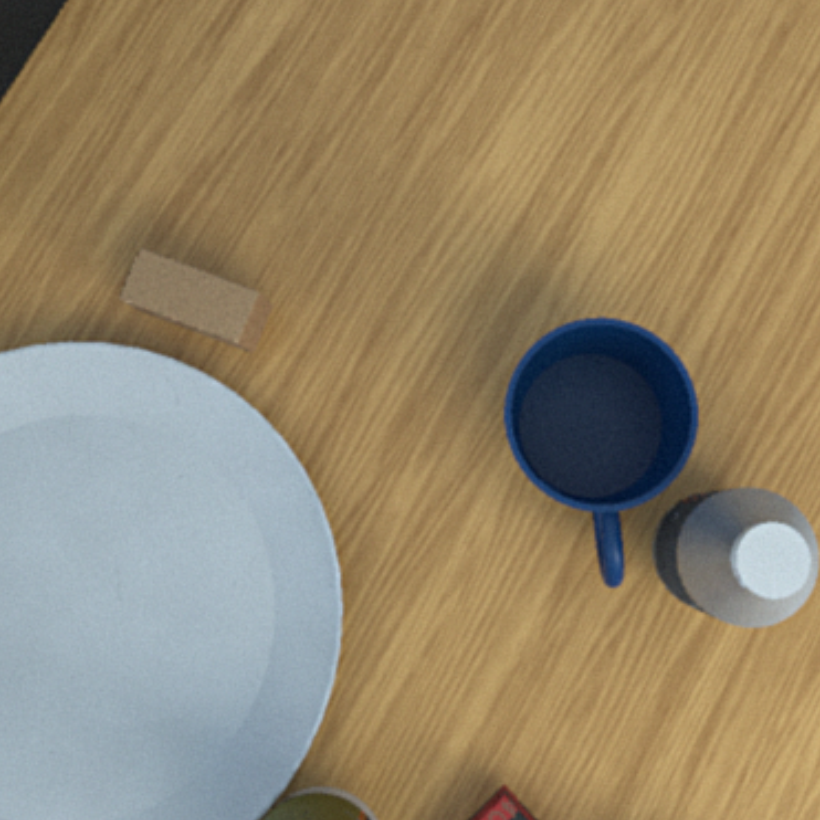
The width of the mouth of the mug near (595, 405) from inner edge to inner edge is 0.086 m.
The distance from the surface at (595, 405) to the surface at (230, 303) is 0.197 m.
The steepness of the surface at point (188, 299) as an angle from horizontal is 0 deg.
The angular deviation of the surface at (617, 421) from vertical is 90 deg.
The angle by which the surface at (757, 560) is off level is 0 deg.
